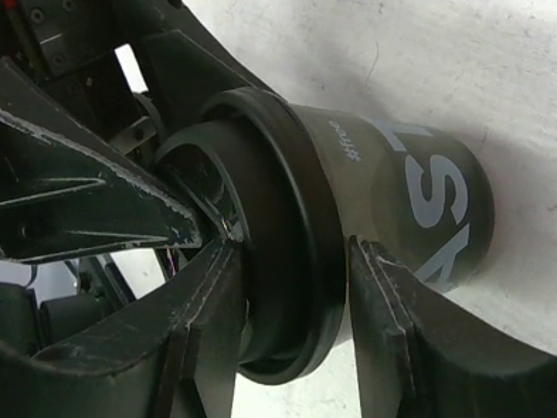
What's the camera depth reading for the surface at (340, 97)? 0.270 m.
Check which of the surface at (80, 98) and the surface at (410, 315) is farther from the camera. The surface at (80, 98).
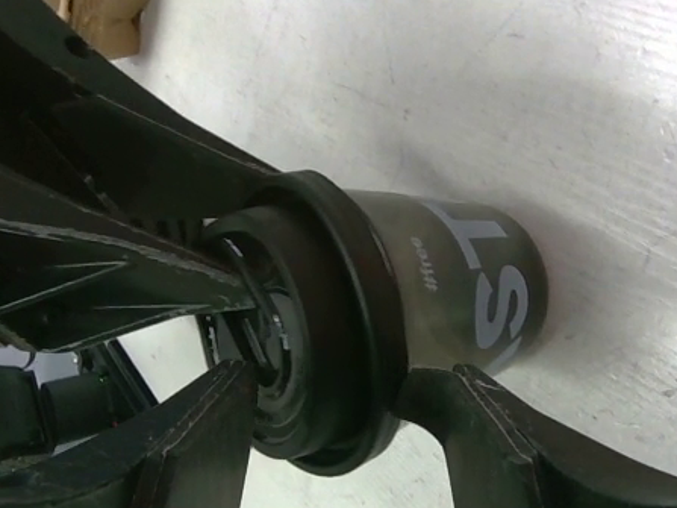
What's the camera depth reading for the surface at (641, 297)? 0.187 m.
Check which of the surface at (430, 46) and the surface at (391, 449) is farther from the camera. The surface at (391, 449).
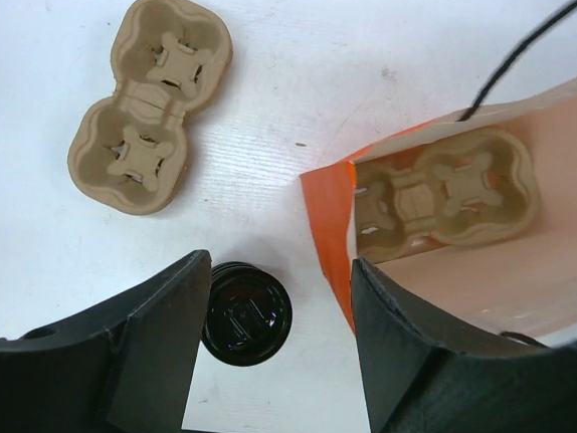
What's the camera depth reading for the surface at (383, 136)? 0.455 m.
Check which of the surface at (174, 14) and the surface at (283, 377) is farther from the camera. The surface at (283, 377).
